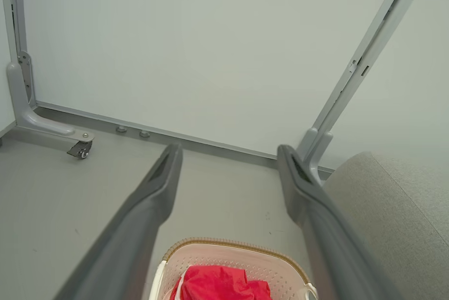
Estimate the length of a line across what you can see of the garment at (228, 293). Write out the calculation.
True size ≈ 20.1 cm
Edges: (171, 293), (269, 293)
Apparent size = 269 - 171 = 98 px
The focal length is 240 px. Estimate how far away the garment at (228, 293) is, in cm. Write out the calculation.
Depth = focal length × true size / apparent size = 240 × 20.1 / 98 = 49.2 cm
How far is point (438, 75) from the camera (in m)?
0.776
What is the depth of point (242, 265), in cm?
50.8
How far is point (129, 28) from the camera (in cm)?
66.0
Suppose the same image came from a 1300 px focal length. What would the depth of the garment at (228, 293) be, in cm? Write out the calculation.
Depth = focal length × true size / apparent size = 1300 × 20.1 / 98 = 266.6 cm
